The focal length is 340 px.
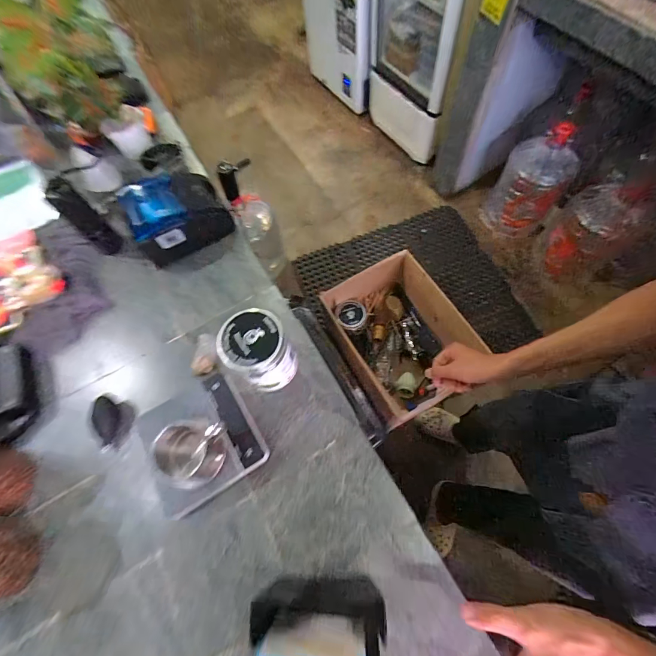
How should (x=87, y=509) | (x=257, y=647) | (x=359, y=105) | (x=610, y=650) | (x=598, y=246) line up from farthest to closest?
(x=359, y=105) → (x=598, y=246) → (x=87, y=509) → (x=257, y=647) → (x=610, y=650)

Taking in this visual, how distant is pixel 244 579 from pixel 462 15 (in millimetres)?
2224

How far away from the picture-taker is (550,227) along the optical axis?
172.4 centimetres

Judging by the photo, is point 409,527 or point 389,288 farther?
point 389,288

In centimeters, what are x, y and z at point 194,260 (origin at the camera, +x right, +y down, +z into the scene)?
(-26.4, -13.4, 66.7)

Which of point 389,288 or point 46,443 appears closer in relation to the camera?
point 46,443

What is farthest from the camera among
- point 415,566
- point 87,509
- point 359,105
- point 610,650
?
point 359,105

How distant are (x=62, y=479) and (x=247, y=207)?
1.211 meters

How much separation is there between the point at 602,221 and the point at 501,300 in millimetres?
552

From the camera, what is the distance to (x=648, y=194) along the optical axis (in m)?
1.259

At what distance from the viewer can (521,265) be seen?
71.17 inches

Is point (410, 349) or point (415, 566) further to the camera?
point (410, 349)

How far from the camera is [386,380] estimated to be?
1.037 meters

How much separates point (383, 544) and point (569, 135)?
70.26 inches

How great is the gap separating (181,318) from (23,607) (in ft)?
1.503

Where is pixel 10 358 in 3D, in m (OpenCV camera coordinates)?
(-0.526, 0.051, 0.557)

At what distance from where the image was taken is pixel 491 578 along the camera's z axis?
45.88 inches

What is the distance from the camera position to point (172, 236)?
0.617 meters

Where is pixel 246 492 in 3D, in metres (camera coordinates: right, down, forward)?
(-0.121, 0.244, 0.499)

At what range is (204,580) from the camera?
46.5 cm

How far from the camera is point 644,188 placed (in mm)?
1270

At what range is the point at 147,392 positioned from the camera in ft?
1.845

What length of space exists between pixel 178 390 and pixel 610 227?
1.666m
